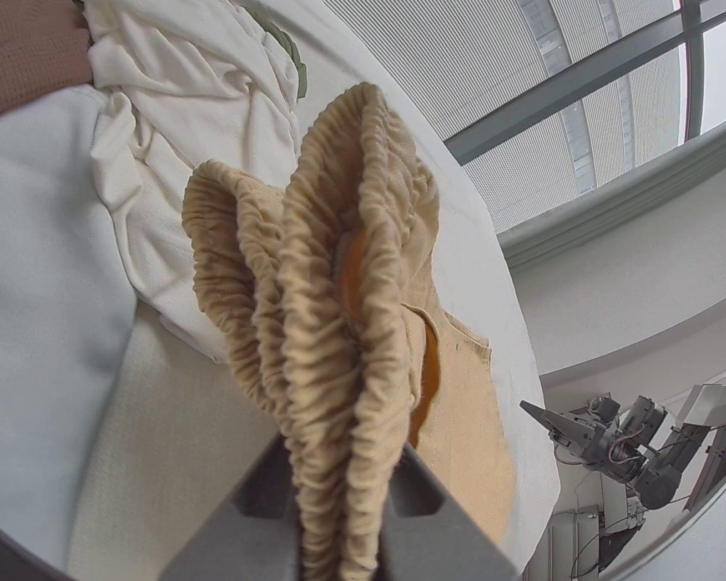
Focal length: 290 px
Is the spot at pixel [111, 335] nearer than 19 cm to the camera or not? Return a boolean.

true

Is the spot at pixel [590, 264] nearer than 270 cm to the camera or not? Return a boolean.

true

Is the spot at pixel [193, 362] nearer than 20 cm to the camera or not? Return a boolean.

true

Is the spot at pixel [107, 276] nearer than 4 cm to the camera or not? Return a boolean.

false

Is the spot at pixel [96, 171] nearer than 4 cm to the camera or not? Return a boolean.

false

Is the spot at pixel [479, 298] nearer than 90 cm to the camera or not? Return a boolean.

true

